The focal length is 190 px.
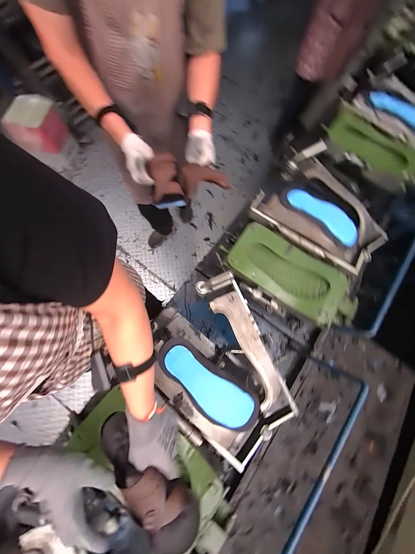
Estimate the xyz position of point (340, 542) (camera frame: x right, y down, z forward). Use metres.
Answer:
(0.428, 0.856, 0.611)

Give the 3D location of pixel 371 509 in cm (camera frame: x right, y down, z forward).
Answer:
(56.0, 79.1, 64.5)

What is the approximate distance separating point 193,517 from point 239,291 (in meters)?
0.50

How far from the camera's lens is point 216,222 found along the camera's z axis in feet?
4.91

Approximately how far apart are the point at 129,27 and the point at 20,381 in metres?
0.72

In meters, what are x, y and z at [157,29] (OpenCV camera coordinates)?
(-0.114, -0.567, 0.435)

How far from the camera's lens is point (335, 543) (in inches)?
24.09

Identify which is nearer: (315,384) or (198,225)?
(315,384)

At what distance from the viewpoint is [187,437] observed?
42.3 cm

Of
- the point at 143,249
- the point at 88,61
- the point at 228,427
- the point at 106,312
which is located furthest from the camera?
the point at 143,249

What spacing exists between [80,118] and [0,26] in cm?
50.0

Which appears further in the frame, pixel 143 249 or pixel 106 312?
pixel 143 249

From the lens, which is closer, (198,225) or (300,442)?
(300,442)

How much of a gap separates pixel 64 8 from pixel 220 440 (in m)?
1.03

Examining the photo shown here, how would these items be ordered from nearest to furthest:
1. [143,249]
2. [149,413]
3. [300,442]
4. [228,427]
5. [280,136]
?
1. [149,413]
2. [228,427]
3. [300,442]
4. [143,249]
5. [280,136]

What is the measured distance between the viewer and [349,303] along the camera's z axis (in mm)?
540

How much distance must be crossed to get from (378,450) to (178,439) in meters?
0.79

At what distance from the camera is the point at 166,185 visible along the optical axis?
55.1cm

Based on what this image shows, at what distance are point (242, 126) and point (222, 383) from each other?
6.791 ft

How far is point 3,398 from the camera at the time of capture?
7.48 inches

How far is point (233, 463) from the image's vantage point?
43.3cm

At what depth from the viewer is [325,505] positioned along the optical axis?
0.65 metres

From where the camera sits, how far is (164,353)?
46.7cm
